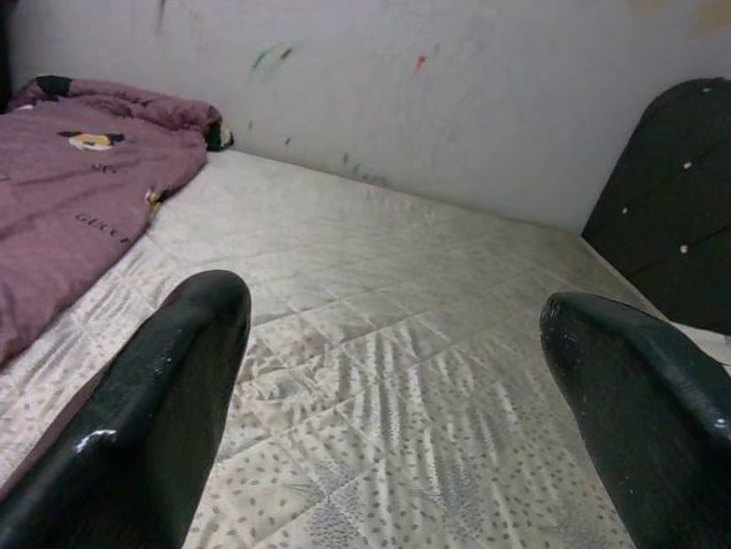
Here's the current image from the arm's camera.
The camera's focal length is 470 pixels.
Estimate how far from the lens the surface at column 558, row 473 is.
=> Somewhere near 0.602 m.
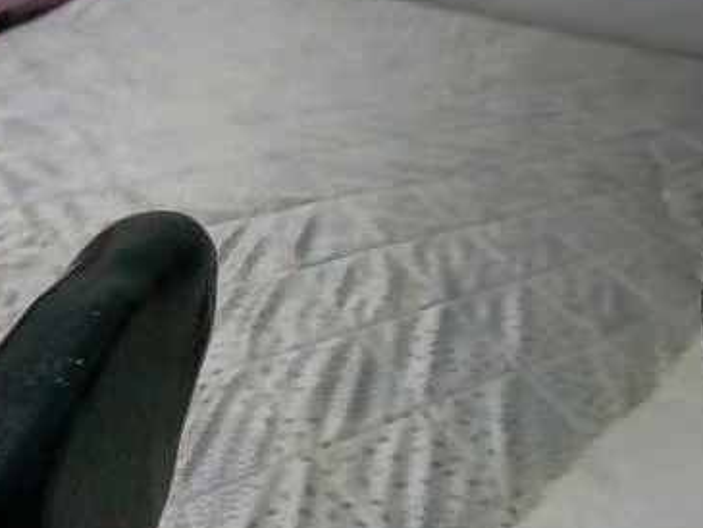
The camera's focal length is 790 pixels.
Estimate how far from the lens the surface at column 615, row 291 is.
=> Somewhere near 0.746 m.
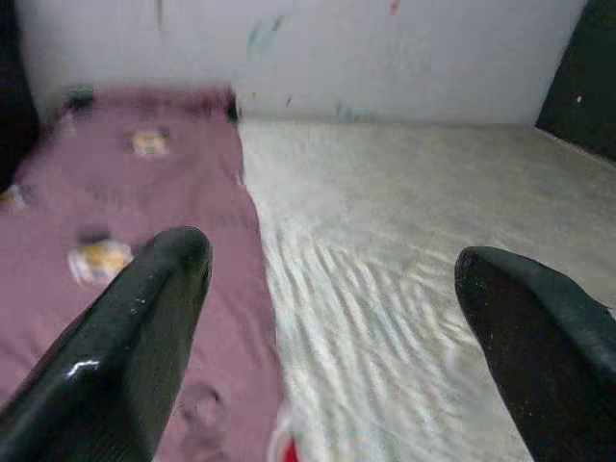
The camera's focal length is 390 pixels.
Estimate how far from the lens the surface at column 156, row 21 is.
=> Somewhere near 1.124 m.
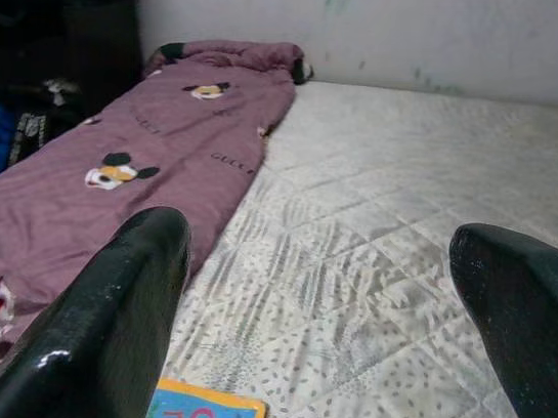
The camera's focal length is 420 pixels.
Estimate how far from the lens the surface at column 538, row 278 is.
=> Somewhere near 0.068 m.
